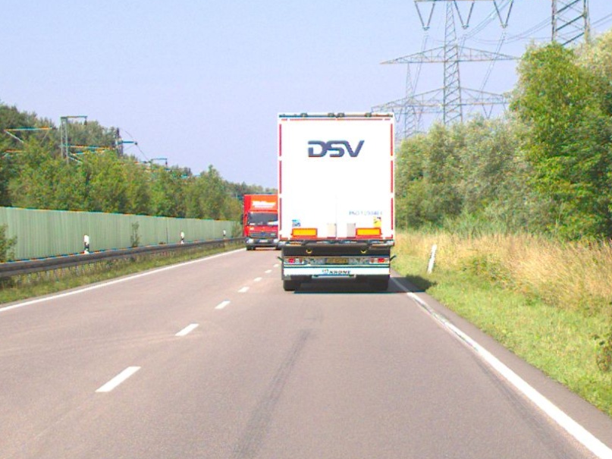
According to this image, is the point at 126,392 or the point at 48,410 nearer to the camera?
the point at 48,410

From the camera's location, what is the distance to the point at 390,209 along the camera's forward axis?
5610cm

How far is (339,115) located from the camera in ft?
184

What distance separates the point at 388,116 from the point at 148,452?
39.4 m

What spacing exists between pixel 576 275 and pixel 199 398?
23.8 meters

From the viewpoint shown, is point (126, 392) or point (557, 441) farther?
point (126, 392)

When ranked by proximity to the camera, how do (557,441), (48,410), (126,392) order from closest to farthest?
(557,441)
(48,410)
(126,392)

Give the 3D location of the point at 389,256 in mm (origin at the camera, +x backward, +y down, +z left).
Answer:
(-56406, 591, -1815)

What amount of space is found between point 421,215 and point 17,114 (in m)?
24.3

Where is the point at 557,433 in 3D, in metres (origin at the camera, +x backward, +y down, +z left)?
(-18.63, 1.46, -1.80)

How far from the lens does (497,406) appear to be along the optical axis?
2127 centimetres

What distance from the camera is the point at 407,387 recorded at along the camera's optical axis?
24042 millimetres

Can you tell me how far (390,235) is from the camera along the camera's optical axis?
56183 millimetres

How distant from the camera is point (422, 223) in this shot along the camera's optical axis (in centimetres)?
5585

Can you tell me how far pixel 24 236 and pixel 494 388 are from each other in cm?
3416

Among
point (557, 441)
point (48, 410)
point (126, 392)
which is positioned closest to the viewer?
point (557, 441)

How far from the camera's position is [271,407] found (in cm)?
2114

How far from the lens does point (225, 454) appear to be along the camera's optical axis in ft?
55.5

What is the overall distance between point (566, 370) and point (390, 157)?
30009 millimetres

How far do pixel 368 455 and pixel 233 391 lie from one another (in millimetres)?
6450

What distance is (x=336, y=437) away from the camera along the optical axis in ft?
60.0

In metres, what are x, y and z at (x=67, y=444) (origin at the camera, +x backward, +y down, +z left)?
(-17.77, 1.46, 1.63)
